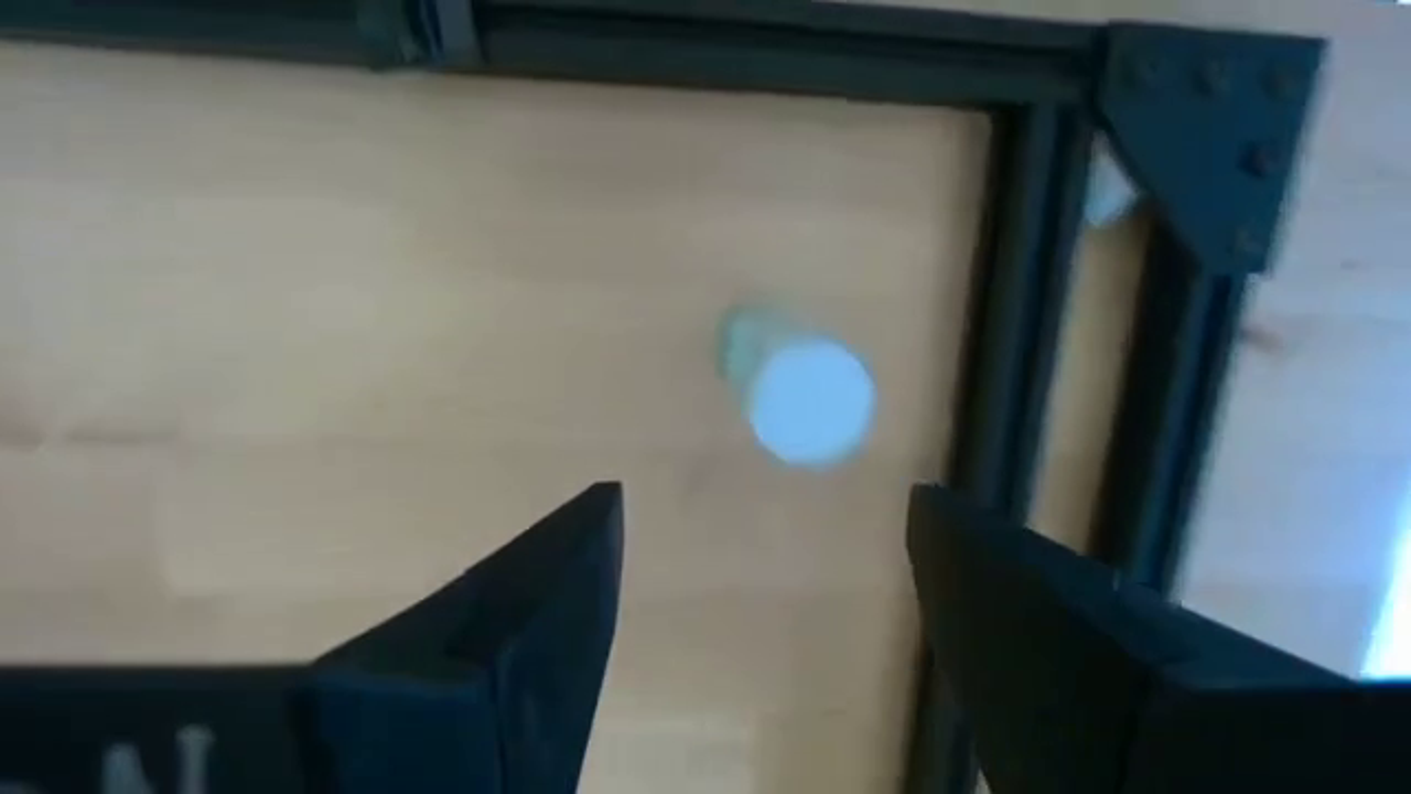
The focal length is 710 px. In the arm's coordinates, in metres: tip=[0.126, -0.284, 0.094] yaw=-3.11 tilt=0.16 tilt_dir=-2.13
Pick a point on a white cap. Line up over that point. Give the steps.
White cap: at (810, 387)
Where the gripper would land: (708, 379)
Offset right in the picture ≈ 0.015 m
Offset up in the picture ≈ 0.012 m
Picture right, in the arm's axes = (cos(yaw), sin(yaw)) = (cos(-3.11), sin(-3.11)) = (-1.000, -0.032)
Picture up, in the arm's axes = (-sin(yaw), cos(yaw)) = (0.032, -1.000)
Move = offset right × picture right + offset up × picture up = 0.015 × (-1.000, -0.032) + 0.012 × (0.032, -1.000) = (-0.015, -0.012) m
Goal = tip + move = (0.126, -0.284) + (-0.015, -0.012) = (0.111, -0.296) m
Distance to move = √((-0.015)² + (-0.012)²) = 0.019 m
Already lined up (within 0.02 m)? 0.019 < 0.02, so yes
